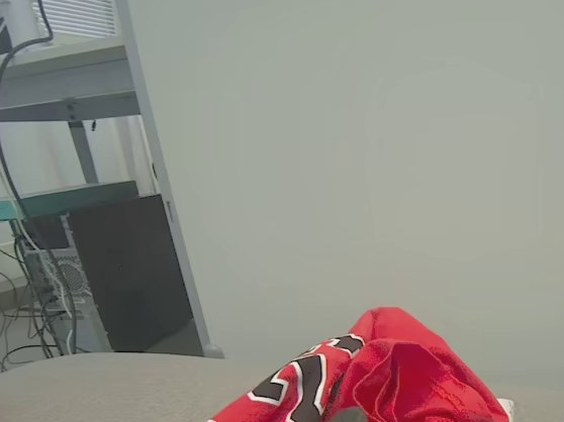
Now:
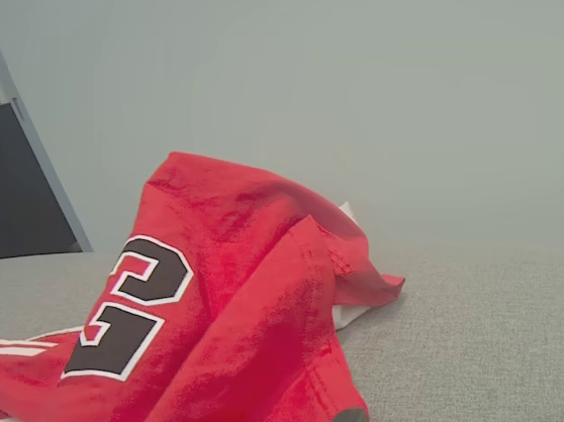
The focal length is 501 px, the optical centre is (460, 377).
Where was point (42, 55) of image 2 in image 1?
[201, 169]
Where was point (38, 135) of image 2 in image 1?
[183, 236]
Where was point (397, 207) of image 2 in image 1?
[504, 335]
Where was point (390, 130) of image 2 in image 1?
[508, 264]
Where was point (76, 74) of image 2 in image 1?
[226, 188]
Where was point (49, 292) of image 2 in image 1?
[163, 412]
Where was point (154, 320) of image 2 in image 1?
out of view
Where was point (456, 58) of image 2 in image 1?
out of view
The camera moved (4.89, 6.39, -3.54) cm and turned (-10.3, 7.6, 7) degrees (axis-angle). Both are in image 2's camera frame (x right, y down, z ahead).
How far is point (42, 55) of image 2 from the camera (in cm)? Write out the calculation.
Match in image 1: (201, 169)
Lens distortion: too large to triangulate
Depth ≈ 72.4 cm
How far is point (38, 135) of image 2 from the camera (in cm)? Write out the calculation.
Match in image 1: (183, 236)
Lens distortion: too large to triangulate
Depth ≈ 79.8 cm
